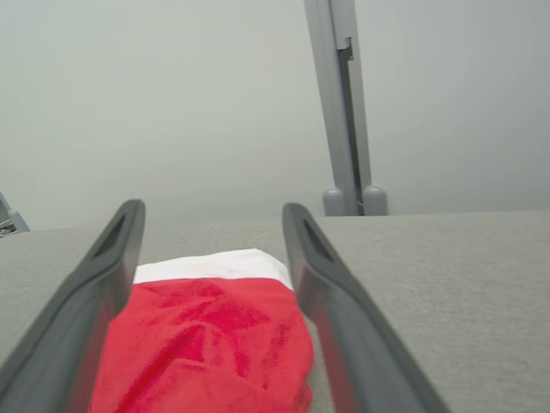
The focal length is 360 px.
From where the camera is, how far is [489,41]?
513 mm

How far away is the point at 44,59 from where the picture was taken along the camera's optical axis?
2.257 ft

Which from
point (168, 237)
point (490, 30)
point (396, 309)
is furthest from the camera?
point (490, 30)

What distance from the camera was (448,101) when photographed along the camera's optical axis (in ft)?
1.856

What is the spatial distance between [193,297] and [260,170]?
0.477 m

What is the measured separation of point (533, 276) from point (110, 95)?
0.735 meters

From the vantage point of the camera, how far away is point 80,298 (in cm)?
6.8

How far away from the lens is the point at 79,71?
2.245 feet

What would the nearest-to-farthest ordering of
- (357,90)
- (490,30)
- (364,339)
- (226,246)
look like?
1. (364,339)
2. (226,246)
3. (490,30)
4. (357,90)

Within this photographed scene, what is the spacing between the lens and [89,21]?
61.9 cm

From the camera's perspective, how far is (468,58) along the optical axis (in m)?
0.530

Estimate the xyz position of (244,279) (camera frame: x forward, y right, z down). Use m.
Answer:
(0.261, -0.023, 0.053)

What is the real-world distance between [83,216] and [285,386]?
0.912m

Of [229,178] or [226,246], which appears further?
[229,178]

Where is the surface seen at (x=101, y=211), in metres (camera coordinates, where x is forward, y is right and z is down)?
(0.896, -0.469, 0.014)

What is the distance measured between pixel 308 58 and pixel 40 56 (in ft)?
1.914

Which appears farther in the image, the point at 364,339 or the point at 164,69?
the point at 164,69

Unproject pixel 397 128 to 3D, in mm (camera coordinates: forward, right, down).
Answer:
(605, 197, -129)

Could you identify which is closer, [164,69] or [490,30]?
[490,30]

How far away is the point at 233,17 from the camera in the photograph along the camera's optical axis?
564 millimetres

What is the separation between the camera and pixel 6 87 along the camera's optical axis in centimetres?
75.5

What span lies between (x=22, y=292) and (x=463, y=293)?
44.9 centimetres

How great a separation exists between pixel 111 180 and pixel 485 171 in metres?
0.768
